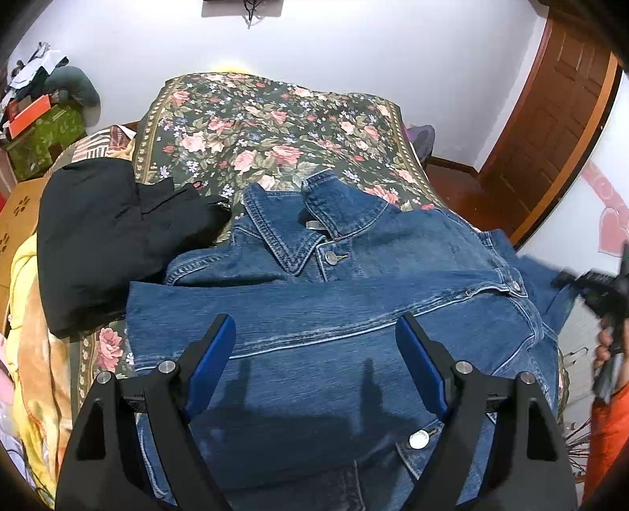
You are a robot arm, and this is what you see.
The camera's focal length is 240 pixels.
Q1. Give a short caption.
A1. Gripper over a denim jacket

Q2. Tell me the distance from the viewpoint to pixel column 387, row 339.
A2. 18.4 cm.

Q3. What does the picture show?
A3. A blue denim jacket lies on a floral-covered surface beside a folded black garment, with black and blue gripper jaws in front.

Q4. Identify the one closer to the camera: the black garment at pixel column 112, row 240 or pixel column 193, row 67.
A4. The black garment at pixel column 112, row 240.

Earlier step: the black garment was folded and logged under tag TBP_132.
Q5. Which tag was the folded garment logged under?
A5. It was logged under tag TBP_132.

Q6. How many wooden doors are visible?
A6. One door

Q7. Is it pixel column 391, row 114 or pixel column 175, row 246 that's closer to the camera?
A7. It's pixel column 175, row 246.

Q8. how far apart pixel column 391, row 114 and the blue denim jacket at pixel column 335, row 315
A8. I'd say 71.3 cm.

